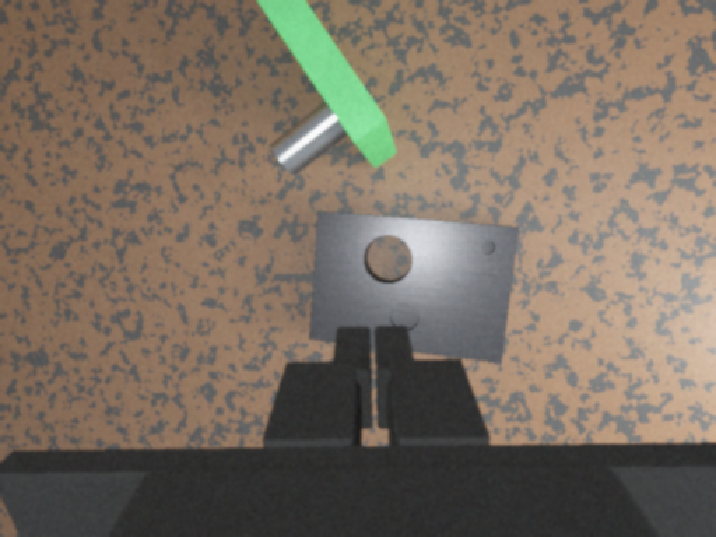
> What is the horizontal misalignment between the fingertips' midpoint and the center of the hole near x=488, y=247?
3 in
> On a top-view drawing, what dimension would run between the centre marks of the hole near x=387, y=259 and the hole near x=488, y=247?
3 in
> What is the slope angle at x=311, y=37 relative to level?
0°
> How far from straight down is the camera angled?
11°
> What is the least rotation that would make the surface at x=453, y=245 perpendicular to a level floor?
90°
